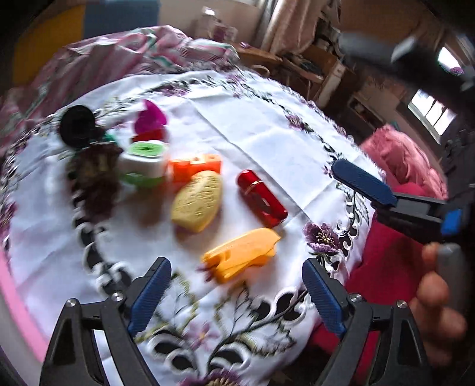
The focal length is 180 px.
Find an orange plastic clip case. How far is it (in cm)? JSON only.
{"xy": [241, 254], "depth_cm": 15.0}
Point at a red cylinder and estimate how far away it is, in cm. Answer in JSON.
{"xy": [261, 197], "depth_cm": 20.0}
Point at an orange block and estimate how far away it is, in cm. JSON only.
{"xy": [194, 166], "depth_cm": 19.3}
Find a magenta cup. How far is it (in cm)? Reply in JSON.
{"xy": [150, 119], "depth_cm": 21.8}
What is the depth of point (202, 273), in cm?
15.7
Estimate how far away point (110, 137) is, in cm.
17.3
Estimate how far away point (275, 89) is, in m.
0.461
